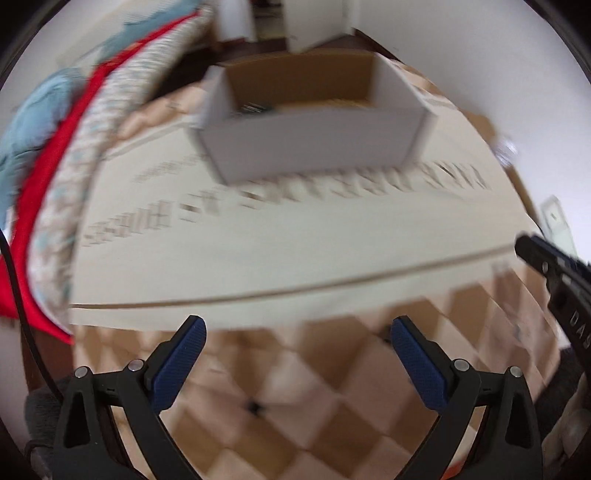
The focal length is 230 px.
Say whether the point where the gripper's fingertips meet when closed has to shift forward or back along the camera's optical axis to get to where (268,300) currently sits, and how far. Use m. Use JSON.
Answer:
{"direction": "forward", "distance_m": 0.032}

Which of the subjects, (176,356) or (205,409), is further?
(205,409)

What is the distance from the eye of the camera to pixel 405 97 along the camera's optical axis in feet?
0.513

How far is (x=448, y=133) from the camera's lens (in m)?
0.214

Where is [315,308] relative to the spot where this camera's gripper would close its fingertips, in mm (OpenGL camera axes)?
(13, -7, -28)

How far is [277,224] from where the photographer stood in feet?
0.599

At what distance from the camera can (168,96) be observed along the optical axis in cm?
28.1

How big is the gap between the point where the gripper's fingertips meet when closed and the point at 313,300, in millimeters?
33

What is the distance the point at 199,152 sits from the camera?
0.219 metres

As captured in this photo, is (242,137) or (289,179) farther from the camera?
(289,179)

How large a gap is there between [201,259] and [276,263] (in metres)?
0.064

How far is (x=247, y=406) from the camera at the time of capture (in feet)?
0.443

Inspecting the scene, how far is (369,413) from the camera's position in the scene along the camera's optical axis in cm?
12.9

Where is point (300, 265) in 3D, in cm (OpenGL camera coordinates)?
(0.2, -1.1, -17.0)

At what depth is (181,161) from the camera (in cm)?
21.8

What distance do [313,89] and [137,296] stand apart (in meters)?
0.287

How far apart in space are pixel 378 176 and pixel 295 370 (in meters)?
0.179

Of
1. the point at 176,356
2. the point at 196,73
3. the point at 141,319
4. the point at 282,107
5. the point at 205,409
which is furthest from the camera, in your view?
the point at 196,73

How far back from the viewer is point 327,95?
0.732 ft

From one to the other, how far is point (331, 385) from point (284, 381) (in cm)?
3.3

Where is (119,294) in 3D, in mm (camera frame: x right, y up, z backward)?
(-176, -43, -170)

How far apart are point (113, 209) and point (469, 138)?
1.537 feet

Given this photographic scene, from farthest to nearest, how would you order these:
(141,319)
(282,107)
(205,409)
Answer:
(282,107) > (141,319) > (205,409)

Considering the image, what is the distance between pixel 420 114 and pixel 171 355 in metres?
0.211

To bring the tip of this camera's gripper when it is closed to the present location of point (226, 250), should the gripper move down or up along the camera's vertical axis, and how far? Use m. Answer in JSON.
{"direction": "up", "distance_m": 0.035}

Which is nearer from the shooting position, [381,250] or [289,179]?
[381,250]

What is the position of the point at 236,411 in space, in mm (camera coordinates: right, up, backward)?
(-45, -120, -134)
